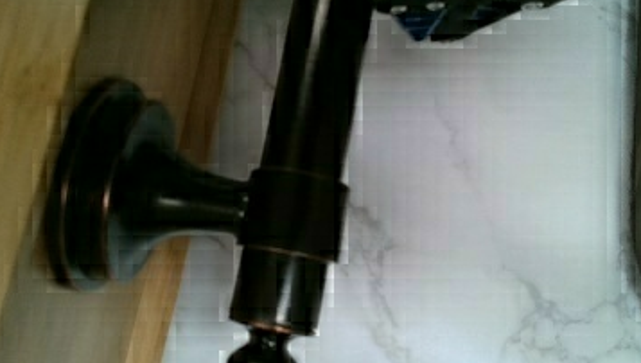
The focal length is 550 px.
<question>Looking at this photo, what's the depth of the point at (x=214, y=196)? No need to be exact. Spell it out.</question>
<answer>thirteen centimetres</answer>
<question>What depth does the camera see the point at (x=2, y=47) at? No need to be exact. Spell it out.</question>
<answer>ten centimetres</answer>
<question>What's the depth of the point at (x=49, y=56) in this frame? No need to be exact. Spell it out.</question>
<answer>ten centimetres</answer>
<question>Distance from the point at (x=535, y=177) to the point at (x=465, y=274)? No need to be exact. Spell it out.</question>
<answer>five centimetres</answer>
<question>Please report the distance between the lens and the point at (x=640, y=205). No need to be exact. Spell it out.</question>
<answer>twenty-two centimetres</answer>
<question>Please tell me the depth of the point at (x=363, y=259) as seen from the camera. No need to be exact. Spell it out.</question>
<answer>twenty-two centimetres</answer>
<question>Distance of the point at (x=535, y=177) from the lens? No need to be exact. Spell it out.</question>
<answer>twenty-three centimetres</answer>
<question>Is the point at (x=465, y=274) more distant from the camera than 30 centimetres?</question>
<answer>no</answer>
